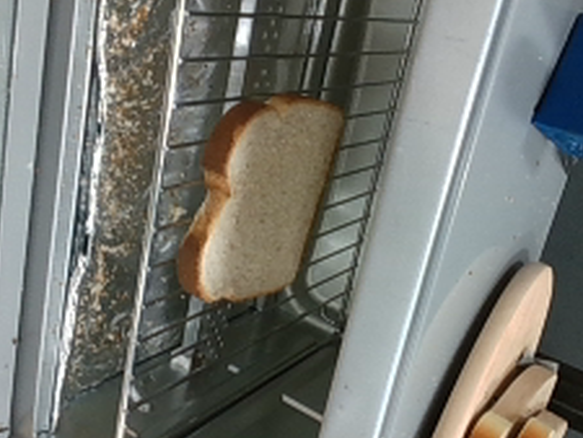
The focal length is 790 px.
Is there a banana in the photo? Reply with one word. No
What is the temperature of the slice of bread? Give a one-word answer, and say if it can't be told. Unknown
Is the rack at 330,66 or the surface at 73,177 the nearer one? surface at 73,177
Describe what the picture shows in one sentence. A slice of bread rests on a wire rack inside a silver-coloured appliance, with a blue object and some light wooden-looking items off to the right.
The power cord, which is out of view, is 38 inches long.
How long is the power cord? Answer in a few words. 38 inches
